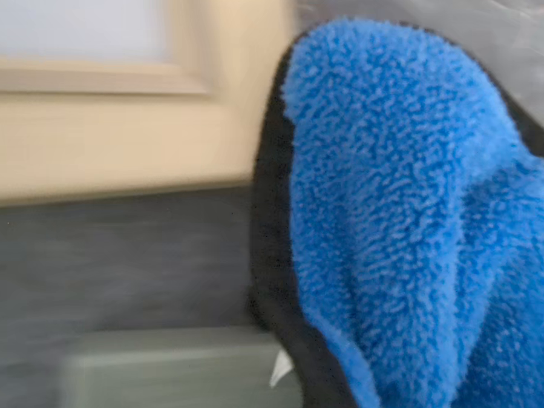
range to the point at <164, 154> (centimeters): 8.9
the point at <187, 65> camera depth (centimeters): 9.2
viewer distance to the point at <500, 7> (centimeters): 13.6
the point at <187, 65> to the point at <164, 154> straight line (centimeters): 1.8
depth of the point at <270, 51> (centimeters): 9.5
